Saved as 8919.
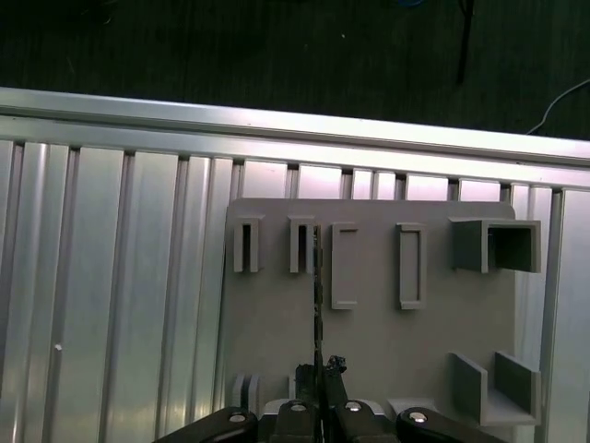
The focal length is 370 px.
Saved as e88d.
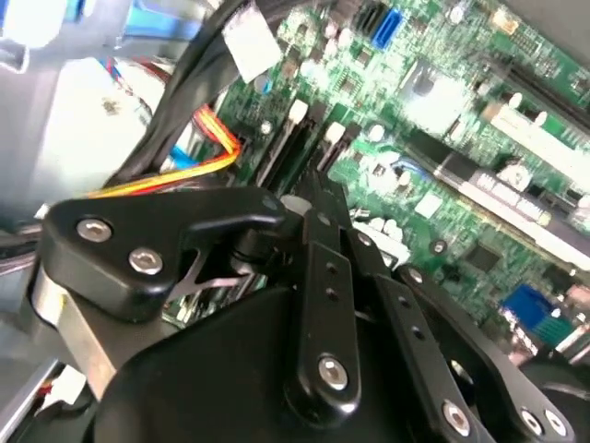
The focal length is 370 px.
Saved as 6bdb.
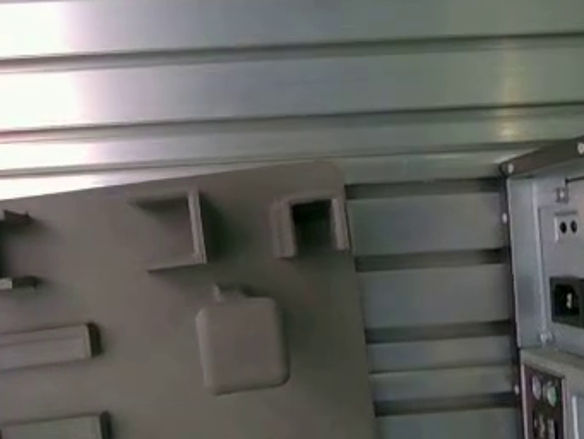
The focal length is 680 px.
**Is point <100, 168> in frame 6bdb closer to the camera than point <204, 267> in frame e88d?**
No

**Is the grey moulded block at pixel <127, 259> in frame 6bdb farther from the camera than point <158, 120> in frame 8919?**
Yes

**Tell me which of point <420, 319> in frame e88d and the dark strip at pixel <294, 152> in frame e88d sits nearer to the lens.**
Point <420, 319> in frame e88d

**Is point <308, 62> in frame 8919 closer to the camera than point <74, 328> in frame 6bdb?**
No

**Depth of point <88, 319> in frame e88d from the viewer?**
Around 0.069 m

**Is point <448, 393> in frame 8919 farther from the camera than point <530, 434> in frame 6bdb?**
No

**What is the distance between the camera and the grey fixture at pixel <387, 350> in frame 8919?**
Around 0.258 m

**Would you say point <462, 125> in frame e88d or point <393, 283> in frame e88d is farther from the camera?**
Point <462, 125> in frame e88d

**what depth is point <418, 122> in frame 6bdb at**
Around 0.384 m

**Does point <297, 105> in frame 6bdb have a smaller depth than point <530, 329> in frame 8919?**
No

